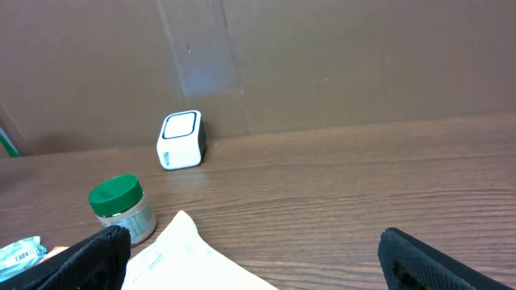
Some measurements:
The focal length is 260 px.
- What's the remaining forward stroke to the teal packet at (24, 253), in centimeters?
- Roughly 19.1 centimeters
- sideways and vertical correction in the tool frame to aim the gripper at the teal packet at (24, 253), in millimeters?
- Left: 323 millimeters, down: 217 millimeters
